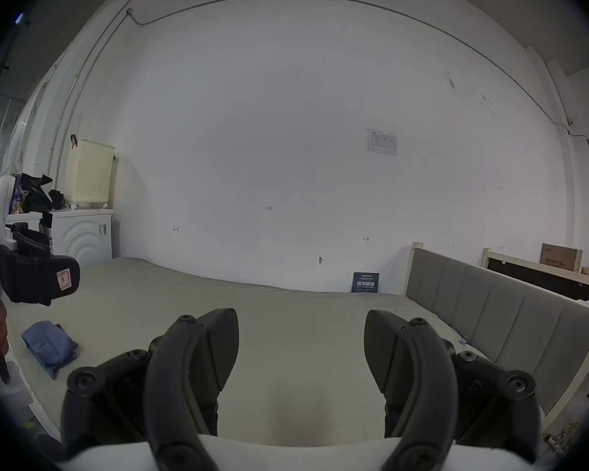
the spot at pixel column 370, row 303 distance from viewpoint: 100cm.
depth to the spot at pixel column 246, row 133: 112cm.
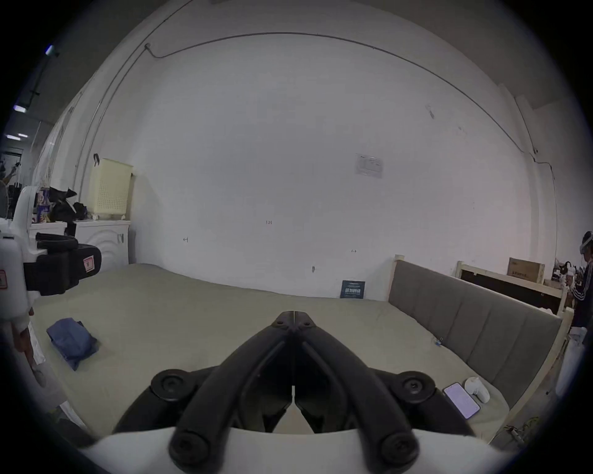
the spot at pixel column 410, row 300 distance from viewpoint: 84cm.
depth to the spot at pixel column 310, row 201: 117cm.
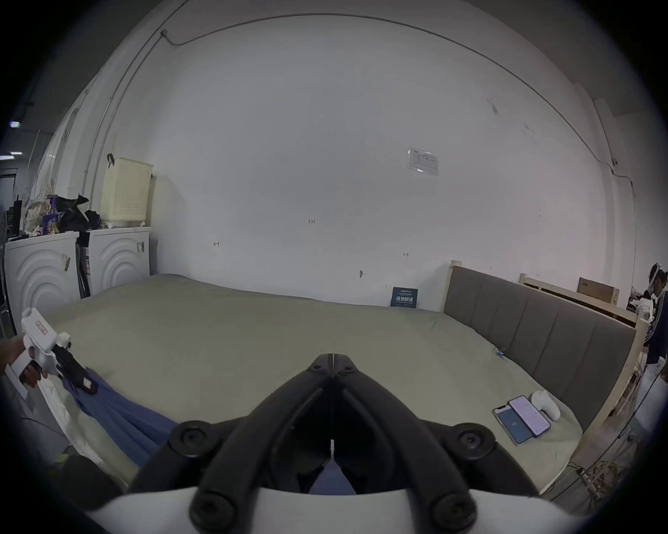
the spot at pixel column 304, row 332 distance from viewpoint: 77cm.
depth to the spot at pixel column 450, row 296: 113cm.
